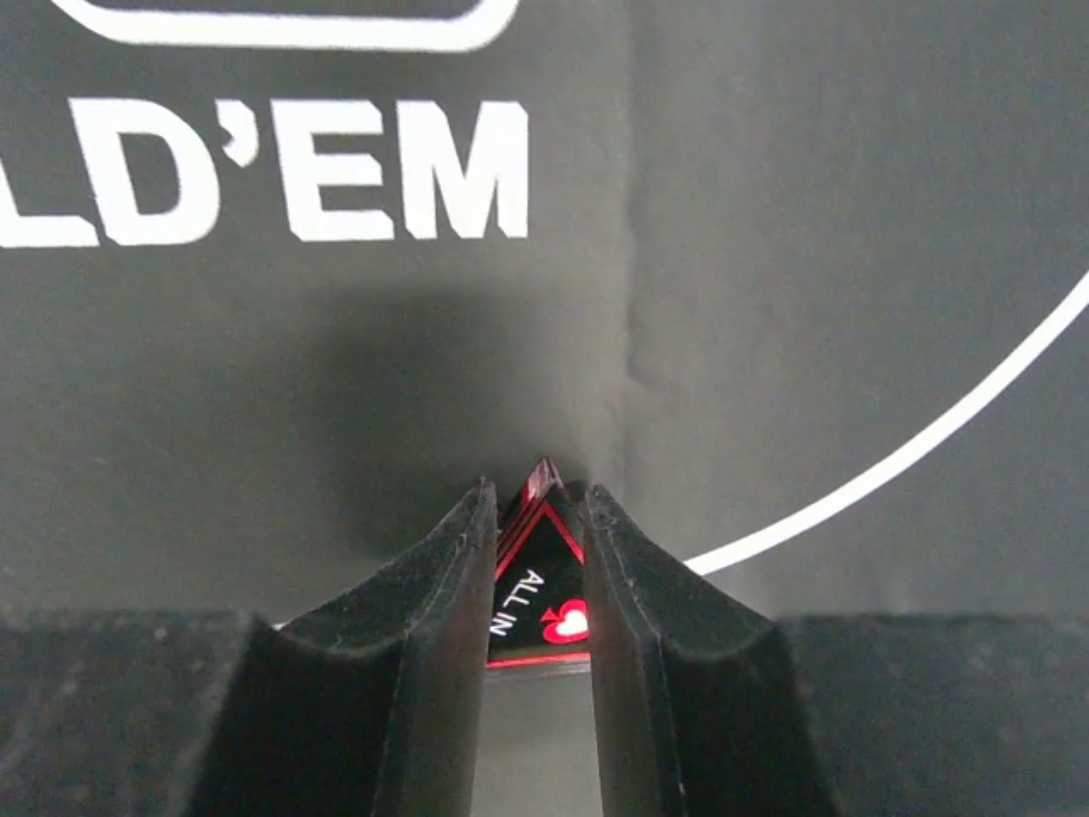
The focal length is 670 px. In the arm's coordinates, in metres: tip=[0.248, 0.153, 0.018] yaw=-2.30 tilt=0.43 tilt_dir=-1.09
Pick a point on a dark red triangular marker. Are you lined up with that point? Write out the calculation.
Dark red triangular marker: pixel (538, 608)
Going straight down, the gripper lands at: (538, 503)
Offset right in the picture ≈ 0.000 m
Offset up in the picture ≈ -0.027 m
Picture right, in the arm's axes = (cos(yaw), sin(yaw)) = (cos(-2.30), sin(-2.30)) = (-0.666, -0.746)
Picture up, in the arm's axes = (-sin(yaw), cos(yaw)) = (0.746, -0.666)
Move = offset right * picture right + offset up * picture up = 0.000 * (-0.666, -0.746) + (-0.027) * (0.746, -0.666) = (-0.020, 0.018) m
Goal = tip + move = (0.248, 0.153) + (-0.020, 0.018) = (0.228, 0.171) m
Distance to move = sqrt((-0.020)^2 + 0.018^2) = 0.027 m
Lined up (within 0.02 m)? 0.027 >= 0.02, so no
